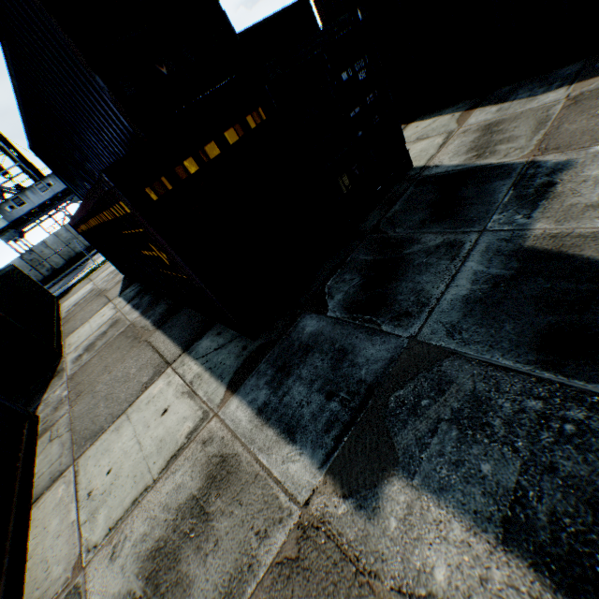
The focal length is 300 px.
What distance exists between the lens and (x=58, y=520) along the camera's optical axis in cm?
413

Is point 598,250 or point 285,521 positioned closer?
point 285,521

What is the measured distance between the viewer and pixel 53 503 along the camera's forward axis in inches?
176

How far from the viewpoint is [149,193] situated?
362cm

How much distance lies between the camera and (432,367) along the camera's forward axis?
9.85ft

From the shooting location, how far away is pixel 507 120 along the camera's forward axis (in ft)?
19.9

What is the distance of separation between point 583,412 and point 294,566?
2.47 meters

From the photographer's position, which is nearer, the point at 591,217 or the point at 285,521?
the point at 285,521

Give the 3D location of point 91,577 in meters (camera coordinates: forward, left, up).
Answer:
(3.23, 2.24, -2.99)

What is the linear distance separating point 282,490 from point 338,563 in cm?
78

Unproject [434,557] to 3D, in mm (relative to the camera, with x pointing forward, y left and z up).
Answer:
(2008, -907, -1729)

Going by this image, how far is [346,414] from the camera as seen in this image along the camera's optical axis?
122 inches

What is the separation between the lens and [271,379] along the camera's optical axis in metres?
4.04

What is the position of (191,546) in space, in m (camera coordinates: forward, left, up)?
(2.92, 1.05, -2.40)

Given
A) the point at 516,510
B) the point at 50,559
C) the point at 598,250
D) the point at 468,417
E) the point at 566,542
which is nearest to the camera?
the point at 566,542

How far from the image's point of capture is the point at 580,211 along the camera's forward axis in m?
3.49

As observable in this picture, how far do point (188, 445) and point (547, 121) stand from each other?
25.7 feet

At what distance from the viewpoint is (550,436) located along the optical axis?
2160mm

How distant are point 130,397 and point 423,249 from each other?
5.73 meters

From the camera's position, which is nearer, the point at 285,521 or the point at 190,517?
the point at 285,521

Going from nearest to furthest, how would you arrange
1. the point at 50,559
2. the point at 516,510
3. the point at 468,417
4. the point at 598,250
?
1. the point at 516,510
2. the point at 468,417
3. the point at 598,250
4. the point at 50,559

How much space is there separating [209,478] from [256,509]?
0.81 m

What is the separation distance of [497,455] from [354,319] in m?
2.17
